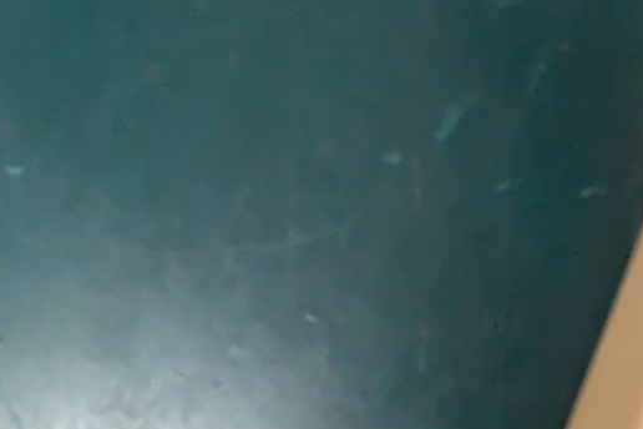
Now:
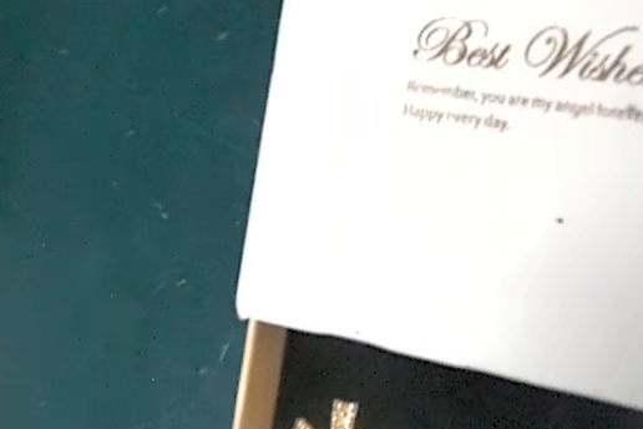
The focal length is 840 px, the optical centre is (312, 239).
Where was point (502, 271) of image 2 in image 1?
out of view
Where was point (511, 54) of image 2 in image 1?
out of view
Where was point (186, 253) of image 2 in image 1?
out of view
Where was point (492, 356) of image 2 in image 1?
out of view
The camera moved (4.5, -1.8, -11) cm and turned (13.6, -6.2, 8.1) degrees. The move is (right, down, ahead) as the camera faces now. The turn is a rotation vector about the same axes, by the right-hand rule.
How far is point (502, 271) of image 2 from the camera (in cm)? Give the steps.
Match in image 1: out of view, so can't triangulate
Depth by eye ≈ 14.1 cm
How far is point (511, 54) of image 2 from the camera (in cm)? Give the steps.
Match in image 1: out of view, so can't triangulate
Depth by eye ≈ 14.3 cm
